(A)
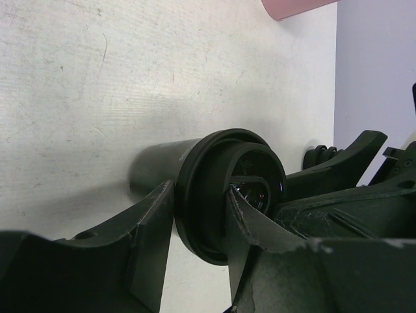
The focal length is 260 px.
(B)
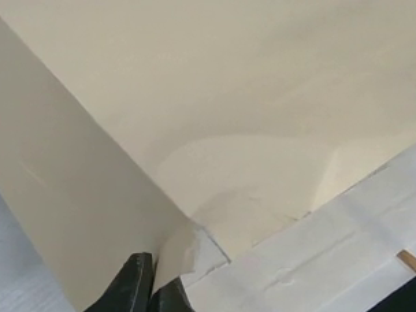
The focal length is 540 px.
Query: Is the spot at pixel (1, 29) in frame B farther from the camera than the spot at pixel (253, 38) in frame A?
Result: no
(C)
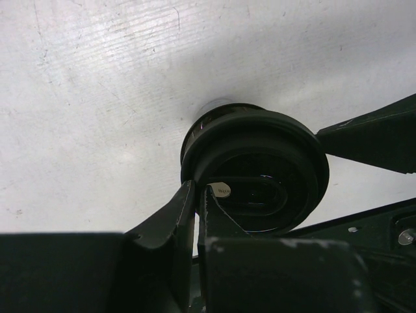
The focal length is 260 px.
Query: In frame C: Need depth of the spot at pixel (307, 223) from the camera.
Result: 0.354 meters
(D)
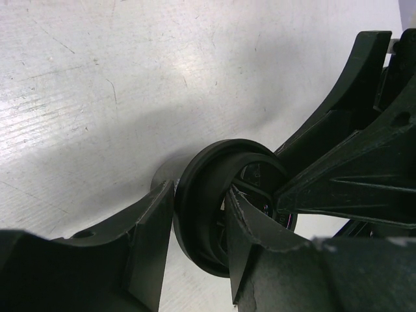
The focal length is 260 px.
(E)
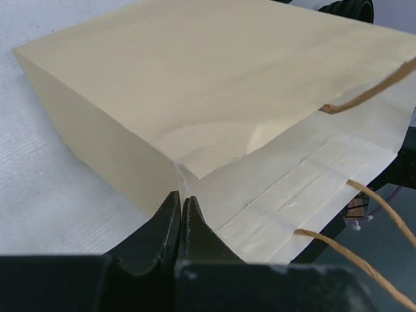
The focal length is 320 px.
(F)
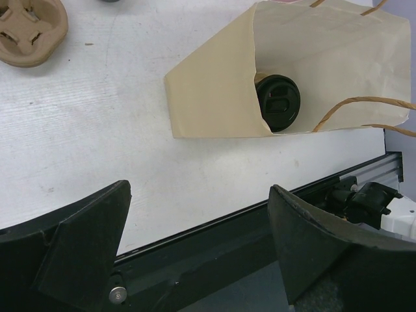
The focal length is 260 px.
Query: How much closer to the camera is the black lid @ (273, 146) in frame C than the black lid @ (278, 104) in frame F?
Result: 0.267 meters
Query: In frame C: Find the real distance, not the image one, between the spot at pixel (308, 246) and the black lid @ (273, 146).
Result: 0.100 meters
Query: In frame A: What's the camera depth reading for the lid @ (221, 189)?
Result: 0.134 meters
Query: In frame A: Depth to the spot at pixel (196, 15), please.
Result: 0.256 meters
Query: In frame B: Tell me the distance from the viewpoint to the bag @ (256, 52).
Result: 0.146 meters
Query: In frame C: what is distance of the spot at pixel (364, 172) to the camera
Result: 0.327 meters
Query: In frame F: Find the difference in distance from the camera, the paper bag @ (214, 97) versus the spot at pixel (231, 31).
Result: 0.049 meters
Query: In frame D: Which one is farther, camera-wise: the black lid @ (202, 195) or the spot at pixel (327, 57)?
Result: the spot at pixel (327, 57)
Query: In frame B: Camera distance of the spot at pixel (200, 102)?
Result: 0.132 meters
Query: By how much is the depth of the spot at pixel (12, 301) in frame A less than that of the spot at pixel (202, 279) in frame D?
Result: 0.224 meters
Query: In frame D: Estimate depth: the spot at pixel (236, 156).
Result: 0.148 meters
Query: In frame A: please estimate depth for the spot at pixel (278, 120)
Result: 0.389 meters
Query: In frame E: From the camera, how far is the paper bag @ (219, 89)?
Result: 0.169 meters
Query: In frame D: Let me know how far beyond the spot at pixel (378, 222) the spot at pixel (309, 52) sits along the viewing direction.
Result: 0.185 meters
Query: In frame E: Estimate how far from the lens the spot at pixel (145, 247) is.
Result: 0.082 meters
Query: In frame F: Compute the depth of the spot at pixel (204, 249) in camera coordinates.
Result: 0.502 meters
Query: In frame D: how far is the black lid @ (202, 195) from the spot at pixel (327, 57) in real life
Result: 0.317 meters
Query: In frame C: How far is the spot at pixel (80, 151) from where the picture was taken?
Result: 0.287 meters
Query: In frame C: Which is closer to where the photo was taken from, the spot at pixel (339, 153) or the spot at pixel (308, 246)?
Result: the spot at pixel (308, 246)
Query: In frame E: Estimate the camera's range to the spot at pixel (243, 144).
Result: 0.127 meters
